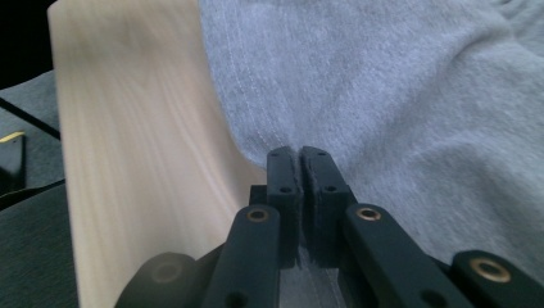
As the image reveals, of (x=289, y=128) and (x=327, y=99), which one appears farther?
(x=327, y=99)

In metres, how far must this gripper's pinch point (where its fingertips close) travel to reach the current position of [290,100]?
0.032

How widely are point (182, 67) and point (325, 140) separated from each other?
0.540 ft

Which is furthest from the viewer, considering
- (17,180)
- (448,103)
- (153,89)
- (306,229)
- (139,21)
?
(17,180)

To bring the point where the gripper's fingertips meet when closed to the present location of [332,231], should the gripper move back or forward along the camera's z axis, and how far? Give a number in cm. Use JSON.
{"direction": "back", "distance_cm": 3.9}

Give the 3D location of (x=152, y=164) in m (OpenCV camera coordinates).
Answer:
(-0.078, 0.007, 0.182)

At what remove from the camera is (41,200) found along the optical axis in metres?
0.237

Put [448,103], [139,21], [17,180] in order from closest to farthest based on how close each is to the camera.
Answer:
[448,103] → [139,21] → [17,180]

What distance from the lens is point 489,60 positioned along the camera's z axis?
14.0 cm

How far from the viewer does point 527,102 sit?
0.390ft

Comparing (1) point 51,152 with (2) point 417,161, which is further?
(1) point 51,152

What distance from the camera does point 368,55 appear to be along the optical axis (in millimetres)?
147

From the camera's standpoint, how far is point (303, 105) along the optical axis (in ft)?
0.421

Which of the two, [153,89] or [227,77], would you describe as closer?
[227,77]

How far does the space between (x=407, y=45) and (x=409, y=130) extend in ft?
0.180

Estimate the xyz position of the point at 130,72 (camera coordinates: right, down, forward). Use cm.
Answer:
(-12.3, -7.0, 24.1)

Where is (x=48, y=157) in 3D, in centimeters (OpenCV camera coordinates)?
(-91.7, 1.5, 113.5)

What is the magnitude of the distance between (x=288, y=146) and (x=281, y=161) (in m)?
0.010

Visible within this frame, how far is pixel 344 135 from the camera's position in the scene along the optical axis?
11.8 centimetres

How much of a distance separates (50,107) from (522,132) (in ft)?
5.451

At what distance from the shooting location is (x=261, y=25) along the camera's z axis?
158mm

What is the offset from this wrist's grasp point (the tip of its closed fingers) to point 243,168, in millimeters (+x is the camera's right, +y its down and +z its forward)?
(-26, 3, 56)

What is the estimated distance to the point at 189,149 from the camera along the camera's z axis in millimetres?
184

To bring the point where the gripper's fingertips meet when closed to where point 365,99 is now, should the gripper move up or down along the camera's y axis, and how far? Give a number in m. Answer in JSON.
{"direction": "up", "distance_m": 0.032}

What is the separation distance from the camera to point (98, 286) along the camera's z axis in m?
0.144

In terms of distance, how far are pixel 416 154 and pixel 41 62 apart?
144.3 centimetres

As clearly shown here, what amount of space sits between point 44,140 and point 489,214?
4.991 feet
